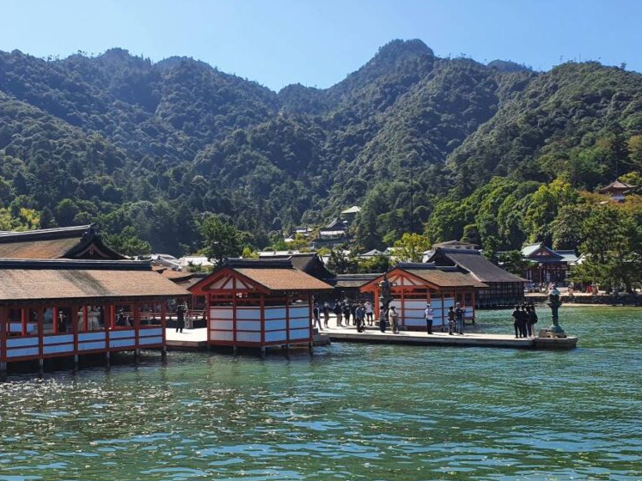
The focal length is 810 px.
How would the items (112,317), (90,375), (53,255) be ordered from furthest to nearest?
(53,255)
(112,317)
(90,375)

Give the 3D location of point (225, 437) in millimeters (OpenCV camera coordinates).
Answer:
(-2214, 4577, 18631)

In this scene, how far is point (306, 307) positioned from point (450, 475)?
72.6ft

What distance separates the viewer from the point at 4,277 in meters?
29.1

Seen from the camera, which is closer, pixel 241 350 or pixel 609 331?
pixel 241 350

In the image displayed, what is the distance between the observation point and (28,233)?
4804 cm

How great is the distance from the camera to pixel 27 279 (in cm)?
2956

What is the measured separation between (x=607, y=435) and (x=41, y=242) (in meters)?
36.6

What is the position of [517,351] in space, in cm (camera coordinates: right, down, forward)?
(879, 498, 3634)

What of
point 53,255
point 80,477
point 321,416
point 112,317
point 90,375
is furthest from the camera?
point 53,255

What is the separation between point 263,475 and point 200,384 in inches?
457

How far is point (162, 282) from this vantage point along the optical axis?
1363 inches

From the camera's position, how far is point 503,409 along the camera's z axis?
22.1m

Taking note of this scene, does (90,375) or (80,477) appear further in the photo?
(90,375)

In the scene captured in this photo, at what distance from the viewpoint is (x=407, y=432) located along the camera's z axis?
1914 cm

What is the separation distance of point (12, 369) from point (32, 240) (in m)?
19.8

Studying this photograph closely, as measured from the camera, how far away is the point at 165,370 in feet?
99.4

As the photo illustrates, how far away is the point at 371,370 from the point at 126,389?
9.43m

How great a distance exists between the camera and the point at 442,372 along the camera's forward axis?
1177 inches

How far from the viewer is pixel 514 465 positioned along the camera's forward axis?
16.1 m

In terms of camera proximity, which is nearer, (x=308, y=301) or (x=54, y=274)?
(x=54, y=274)

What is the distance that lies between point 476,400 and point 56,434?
11751mm

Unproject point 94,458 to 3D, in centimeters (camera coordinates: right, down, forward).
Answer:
(-474, 455, 1667)
